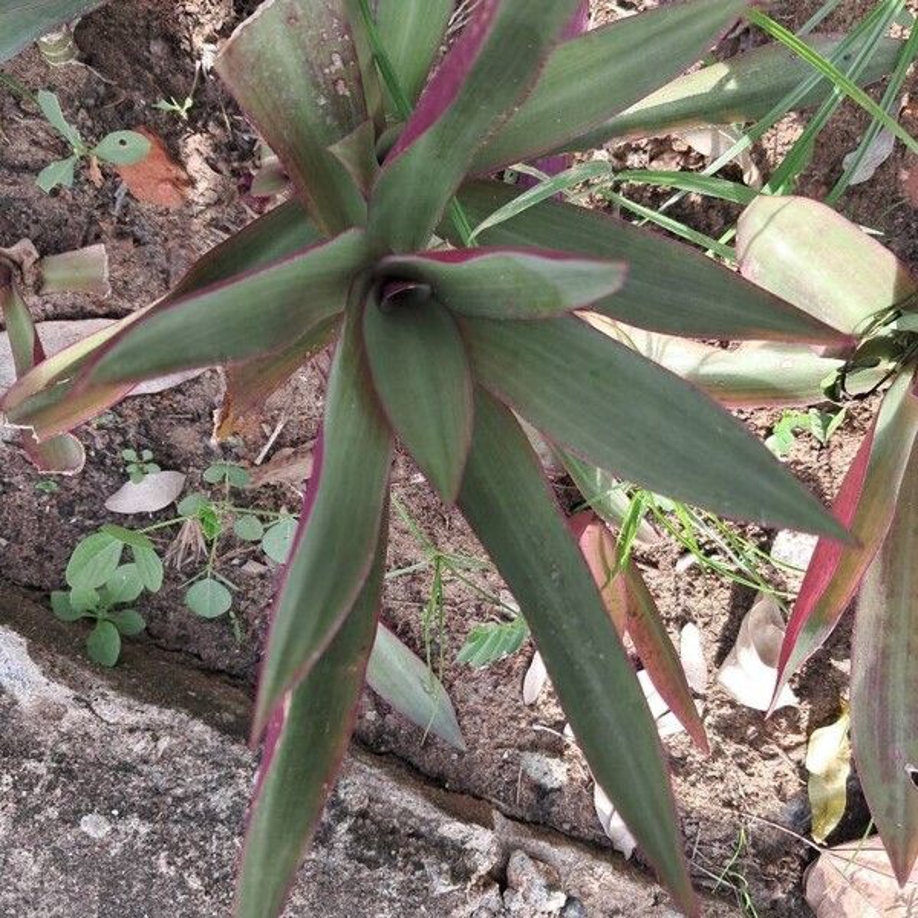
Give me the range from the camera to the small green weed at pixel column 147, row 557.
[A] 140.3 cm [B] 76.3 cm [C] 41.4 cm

[B] 76.3 cm

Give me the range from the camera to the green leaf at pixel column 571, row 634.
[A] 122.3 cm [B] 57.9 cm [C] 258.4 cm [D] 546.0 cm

[B] 57.9 cm

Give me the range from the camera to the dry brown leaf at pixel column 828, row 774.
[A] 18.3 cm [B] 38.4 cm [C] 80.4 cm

[C] 80.4 cm

